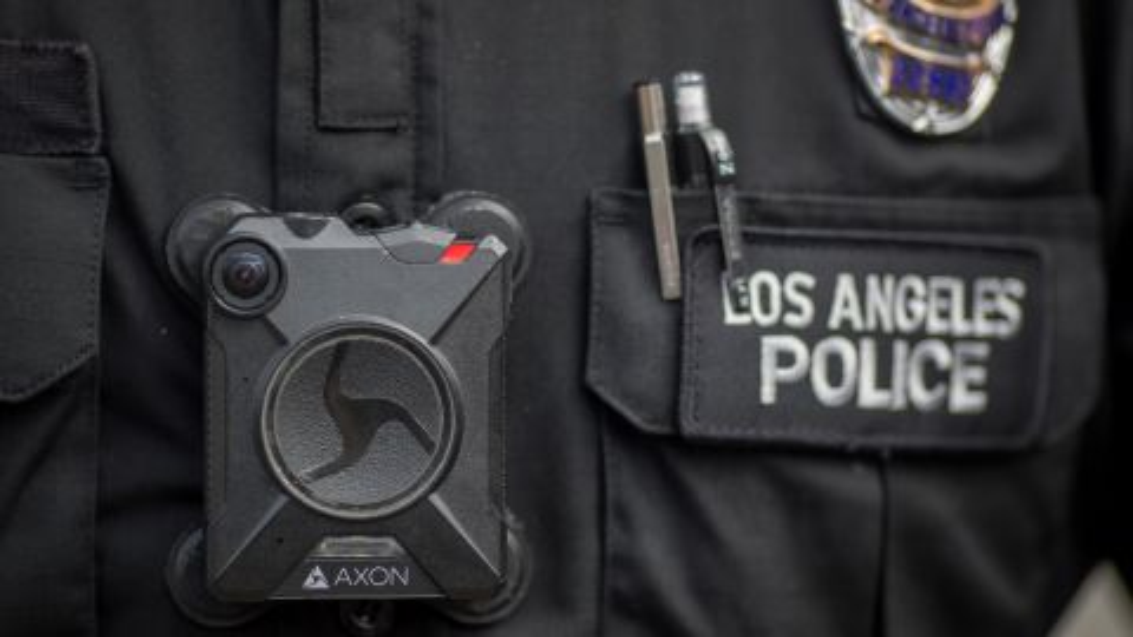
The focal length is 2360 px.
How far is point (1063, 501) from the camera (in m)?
0.650
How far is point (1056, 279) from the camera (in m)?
0.636
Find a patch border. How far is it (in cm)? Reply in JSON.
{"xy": [858, 437], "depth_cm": 61.3}
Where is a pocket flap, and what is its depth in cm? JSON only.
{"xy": [853, 324], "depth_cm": 60.9}
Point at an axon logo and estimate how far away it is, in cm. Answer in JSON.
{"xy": [357, 576], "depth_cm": 54.9}
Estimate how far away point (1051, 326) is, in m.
0.636
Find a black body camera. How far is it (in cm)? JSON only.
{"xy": [355, 402], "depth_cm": 54.9}
